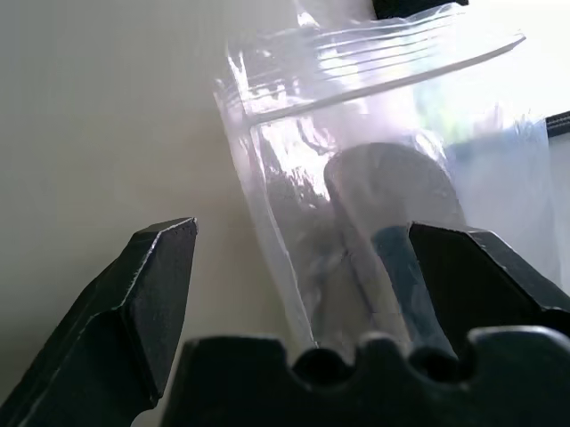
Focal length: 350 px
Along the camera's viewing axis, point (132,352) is 6.3 cm out.
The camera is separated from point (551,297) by 6.0 cm.
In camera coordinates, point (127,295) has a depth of 6.0 cm.
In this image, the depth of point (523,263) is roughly 6.8 cm.
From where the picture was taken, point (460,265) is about 7.7 cm away.
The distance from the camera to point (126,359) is 6.4 cm.
